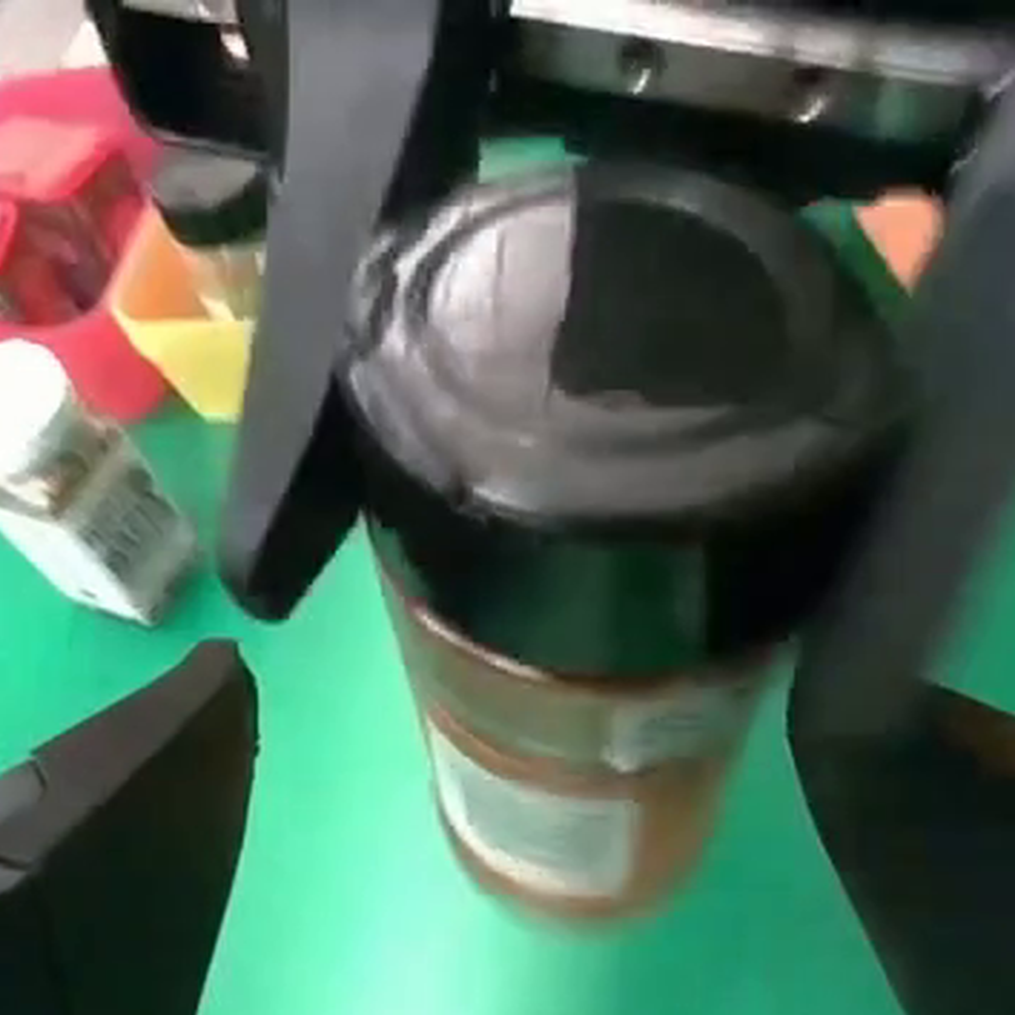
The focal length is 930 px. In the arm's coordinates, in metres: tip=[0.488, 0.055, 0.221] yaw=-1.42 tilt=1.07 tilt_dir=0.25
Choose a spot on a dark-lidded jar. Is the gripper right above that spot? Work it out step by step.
Dark-lidded jar: pixel (615, 517)
Where the gripper would land: (521, 686)
Error right in the image ≈ 0.010 m
Error up in the image ≈ -0.014 m (measured parallel to the ground, though from here the point appears above the landing spot)
Image right, in the arm's axes = (cos(yaw), sin(yaw)) = (cos(-1.42), sin(-1.42)) = (0.150, -0.989)
Image up, in the arm's axes = (-sin(yaw), cos(yaw)) = (0.989, 0.150)
Move = error right * image right + error up * image up = 0.010 * (0.150, -0.989) + (-0.014) * (0.989, 0.150) = (-0.012, -0.012) m
New position = tip + move = (0.488, 0.055) + (-0.012, -0.012) = (0.476, 0.043) m
Distance to move = sqrt((-0.012)^2 + (-0.012)^2) = 0.017 m
Lined up (within 0.02 m)? 0.017 < 0.02, so yes
